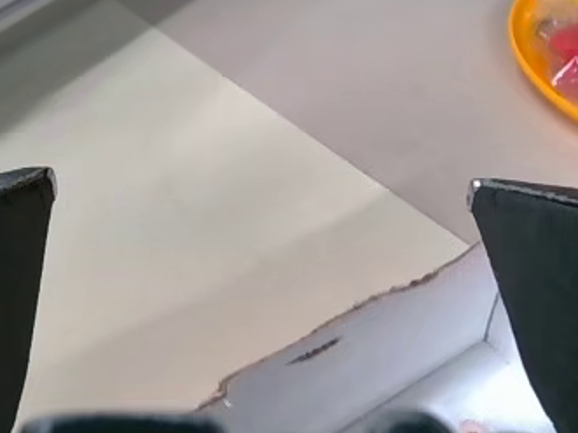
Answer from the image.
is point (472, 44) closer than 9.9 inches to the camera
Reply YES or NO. NO
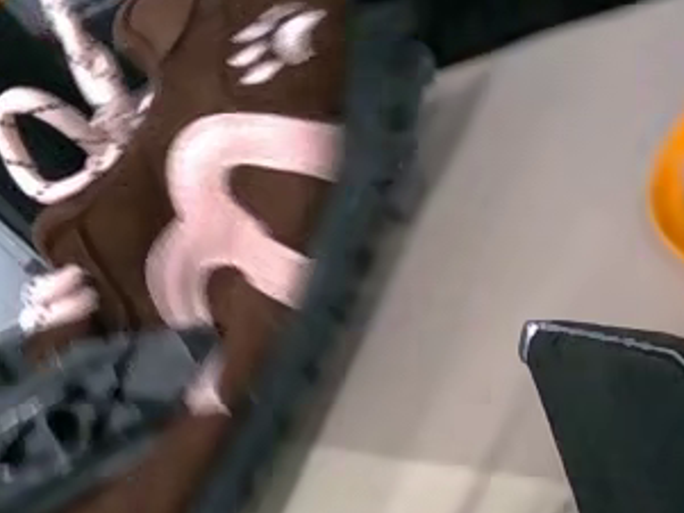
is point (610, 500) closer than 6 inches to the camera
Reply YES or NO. YES
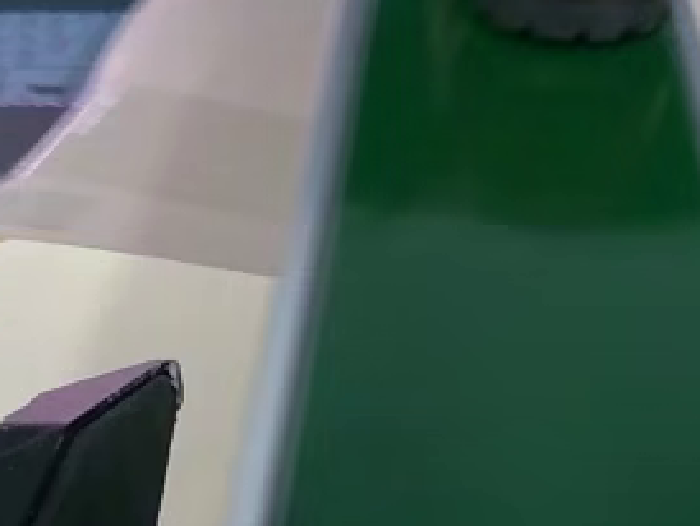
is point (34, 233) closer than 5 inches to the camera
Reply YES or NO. NO
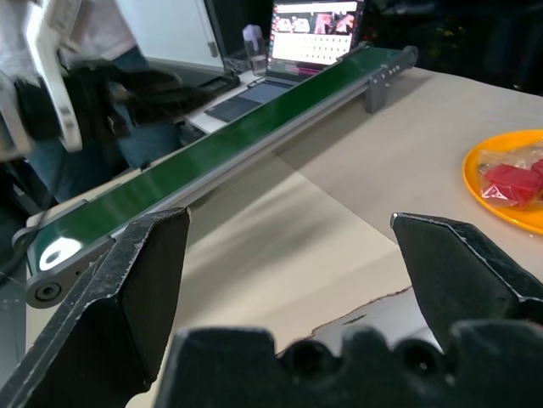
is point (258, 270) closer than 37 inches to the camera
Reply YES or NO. YES
